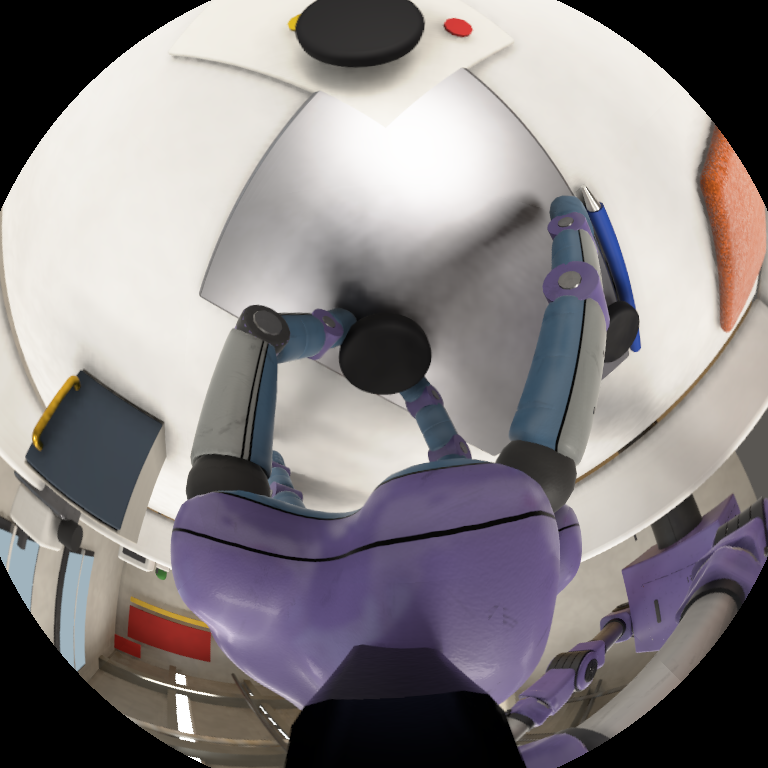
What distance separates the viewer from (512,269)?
0.140m

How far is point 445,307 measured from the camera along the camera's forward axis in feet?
0.522

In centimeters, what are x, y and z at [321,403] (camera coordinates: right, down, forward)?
(-5.7, 1.8, 22.6)

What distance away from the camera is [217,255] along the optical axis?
12.1 cm

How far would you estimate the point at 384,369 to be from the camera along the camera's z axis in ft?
0.496

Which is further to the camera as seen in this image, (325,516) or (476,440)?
(476,440)

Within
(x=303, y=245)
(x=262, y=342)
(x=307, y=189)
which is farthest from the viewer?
(x=303, y=245)

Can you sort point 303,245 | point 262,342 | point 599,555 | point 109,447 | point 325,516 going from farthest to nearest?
point 599,555, point 109,447, point 303,245, point 262,342, point 325,516

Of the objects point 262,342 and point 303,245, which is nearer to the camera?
point 262,342

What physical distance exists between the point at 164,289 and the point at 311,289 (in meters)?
0.126

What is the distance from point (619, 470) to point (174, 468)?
0.926 m

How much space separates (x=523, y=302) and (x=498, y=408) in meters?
0.114

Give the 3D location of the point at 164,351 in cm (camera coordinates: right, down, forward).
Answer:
(-20.3, -3.0, 17.2)

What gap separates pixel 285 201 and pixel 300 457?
10.54 inches

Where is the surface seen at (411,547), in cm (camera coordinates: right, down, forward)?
(0.3, 1.9, 2.5)

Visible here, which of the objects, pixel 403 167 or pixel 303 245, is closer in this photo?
pixel 403 167

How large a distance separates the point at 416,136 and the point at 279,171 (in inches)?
2.93

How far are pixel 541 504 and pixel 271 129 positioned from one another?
187 mm

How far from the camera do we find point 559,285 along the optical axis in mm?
65

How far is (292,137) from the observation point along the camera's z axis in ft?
0.266

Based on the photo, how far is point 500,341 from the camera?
0.587 ft

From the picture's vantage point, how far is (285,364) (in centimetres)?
19.4

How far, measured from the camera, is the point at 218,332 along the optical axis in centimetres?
16.7
